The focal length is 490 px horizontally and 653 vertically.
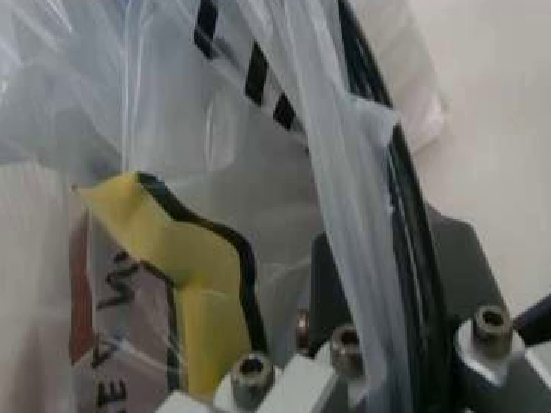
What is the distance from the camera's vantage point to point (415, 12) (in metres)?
0.38

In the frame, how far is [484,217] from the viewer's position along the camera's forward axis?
427 mm

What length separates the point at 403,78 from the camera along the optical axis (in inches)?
15.07

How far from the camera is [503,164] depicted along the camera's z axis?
1.356ft

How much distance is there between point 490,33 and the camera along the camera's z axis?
0.38 m

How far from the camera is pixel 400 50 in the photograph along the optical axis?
1.238 feet

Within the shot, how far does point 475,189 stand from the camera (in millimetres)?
420

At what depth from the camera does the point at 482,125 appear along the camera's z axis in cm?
40.3

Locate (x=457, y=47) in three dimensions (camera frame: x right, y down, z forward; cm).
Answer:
(14.9, -9.7, 38.5)

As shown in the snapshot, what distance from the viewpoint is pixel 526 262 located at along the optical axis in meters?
0.44

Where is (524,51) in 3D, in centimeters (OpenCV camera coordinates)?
(20.7, -9.6, 38.5)
